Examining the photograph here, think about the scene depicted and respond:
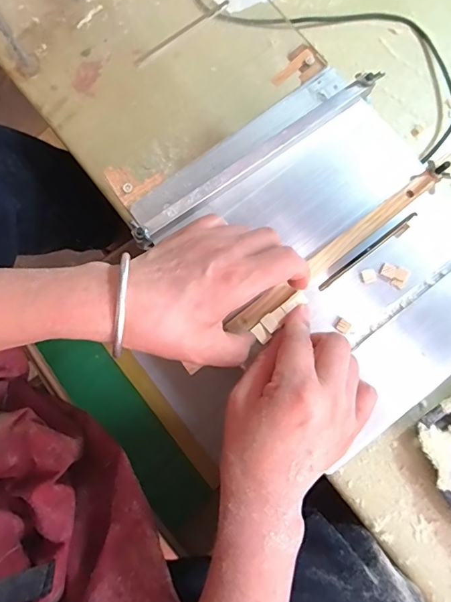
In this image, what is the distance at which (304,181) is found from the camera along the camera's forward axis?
1.219ft

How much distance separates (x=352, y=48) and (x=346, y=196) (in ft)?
0.757

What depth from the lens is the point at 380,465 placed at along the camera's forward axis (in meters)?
0.433

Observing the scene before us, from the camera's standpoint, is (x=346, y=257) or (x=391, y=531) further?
(x=391, y=531)

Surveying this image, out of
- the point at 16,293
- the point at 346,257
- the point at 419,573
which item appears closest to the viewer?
the point at 16,293

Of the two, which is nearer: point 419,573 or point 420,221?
point 420,221

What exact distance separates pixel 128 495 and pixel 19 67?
0.458 meters

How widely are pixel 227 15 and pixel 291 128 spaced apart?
0.738 ft

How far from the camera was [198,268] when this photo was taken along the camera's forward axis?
289 millimetres

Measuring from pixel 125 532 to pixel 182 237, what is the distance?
238 mm

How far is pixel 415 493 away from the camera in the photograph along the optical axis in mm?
433

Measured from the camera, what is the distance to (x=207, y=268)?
0.286 m

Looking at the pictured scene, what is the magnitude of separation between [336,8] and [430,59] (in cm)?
12.3

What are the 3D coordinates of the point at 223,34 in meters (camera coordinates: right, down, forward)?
(-0.003, -0.303, 0.473)

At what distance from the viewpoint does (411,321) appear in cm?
36.1

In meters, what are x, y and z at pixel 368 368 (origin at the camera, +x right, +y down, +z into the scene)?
(0.112, 0.052, 0.356)

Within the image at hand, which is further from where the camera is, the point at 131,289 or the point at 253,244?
the point at 253,244

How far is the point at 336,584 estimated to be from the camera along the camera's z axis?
0.355 metres

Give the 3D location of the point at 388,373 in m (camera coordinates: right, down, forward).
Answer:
(0.128, 0.056, 0.355)

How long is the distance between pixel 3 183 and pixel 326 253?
0.330 m

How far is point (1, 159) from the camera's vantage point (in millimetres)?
448

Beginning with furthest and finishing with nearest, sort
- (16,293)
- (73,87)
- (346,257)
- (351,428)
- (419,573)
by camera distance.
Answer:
(73,87) > (419,573) > (346,257) > (351,428) > (16,293)

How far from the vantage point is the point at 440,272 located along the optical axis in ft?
1.205
